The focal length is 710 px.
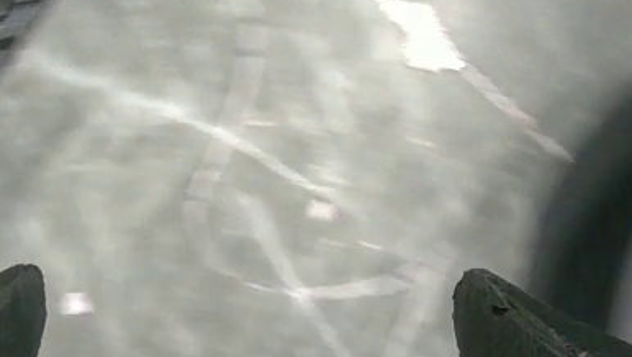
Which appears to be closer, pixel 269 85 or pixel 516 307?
pixel 516 307

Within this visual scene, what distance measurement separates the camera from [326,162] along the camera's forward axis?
29.7 centimetres

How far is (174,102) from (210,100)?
0.014m

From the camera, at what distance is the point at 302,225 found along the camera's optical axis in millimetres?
300

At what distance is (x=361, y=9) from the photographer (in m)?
0.285

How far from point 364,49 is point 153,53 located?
8.4cm

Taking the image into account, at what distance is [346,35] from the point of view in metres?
0.286

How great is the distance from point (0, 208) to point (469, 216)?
0.198m

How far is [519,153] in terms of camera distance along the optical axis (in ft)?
1.064

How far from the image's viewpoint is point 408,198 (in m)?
0.313

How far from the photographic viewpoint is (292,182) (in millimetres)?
294

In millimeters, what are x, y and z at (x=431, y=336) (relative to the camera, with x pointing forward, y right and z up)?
(334, 53, -74)

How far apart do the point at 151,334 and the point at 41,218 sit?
0.218ft

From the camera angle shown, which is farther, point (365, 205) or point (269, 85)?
point (365, 205)

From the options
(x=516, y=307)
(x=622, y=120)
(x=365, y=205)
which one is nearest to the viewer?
(x=516, y=307)

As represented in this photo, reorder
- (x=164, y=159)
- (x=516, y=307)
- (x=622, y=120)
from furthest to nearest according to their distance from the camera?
(x=622, y=120), (x=164, y=159), (x=516, y=307)

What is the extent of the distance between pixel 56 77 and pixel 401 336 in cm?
18.8

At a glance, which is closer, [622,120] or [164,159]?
[164,159]

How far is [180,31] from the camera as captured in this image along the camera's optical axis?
265 mm

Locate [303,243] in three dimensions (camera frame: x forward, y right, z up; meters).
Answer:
(0.302, -0.006, -0.028)

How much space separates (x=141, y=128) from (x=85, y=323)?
0.083 metres

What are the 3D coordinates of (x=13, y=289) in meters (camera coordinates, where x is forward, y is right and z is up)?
(0.130, -0.057, -0.021)

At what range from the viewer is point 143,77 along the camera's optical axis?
26.5cm
